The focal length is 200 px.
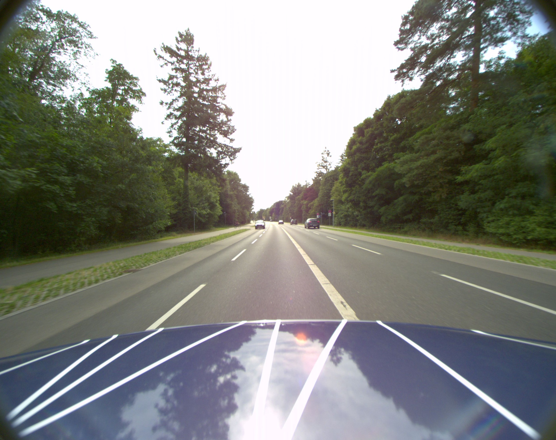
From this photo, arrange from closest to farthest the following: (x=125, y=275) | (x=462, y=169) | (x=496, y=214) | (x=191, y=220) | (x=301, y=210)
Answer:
1. (x=125, y=275)
2. (x=496, y=214)
3. (x=462, y=169)
4. (x=191, y=220)
5. (x=301, y=210)

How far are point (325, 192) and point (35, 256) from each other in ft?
171

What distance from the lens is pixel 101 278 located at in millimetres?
6316

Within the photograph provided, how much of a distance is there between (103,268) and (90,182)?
6.83m

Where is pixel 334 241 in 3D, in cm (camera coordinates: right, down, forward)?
(394, 136, 1402)

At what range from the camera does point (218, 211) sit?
34772 millimetres

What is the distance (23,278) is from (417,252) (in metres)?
14.8

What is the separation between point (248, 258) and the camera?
889 centimetres

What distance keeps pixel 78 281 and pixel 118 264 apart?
2370mm

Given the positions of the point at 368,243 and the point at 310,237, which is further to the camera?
the point at 310,237

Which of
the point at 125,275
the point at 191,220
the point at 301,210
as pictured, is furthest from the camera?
the point at 301,210

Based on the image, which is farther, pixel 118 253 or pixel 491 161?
pixel 491 161

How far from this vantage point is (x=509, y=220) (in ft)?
34.8

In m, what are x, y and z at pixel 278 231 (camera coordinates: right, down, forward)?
(-0.11, 1.35, 26.80)

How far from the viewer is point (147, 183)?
13.6m

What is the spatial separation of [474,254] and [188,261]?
12398 millimetres

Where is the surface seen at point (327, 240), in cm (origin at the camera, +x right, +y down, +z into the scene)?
(365, 138, 1463)

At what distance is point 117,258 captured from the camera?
9523mm

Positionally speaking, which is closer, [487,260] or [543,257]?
[487,260]

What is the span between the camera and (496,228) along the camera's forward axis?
11093 mm

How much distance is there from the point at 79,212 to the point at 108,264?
4489 millimetres

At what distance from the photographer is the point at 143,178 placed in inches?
521

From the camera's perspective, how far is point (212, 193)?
111 feet
